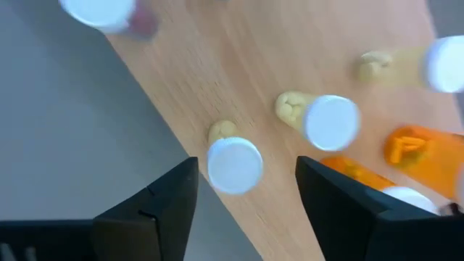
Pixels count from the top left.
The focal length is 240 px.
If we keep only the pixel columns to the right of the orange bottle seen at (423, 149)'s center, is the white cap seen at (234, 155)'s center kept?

No.

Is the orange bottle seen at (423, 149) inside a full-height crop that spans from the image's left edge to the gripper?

No.

